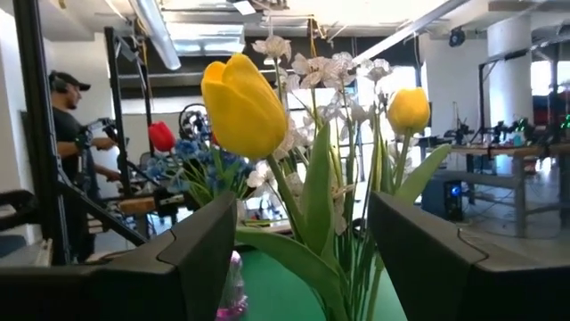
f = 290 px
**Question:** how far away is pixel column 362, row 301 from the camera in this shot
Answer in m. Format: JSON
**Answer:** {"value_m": 0.220}

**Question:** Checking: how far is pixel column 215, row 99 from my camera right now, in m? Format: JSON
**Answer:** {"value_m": 0.121}

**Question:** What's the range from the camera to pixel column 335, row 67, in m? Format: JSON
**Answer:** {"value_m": 0.233}

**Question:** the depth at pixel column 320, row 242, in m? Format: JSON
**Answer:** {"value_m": 0.173}

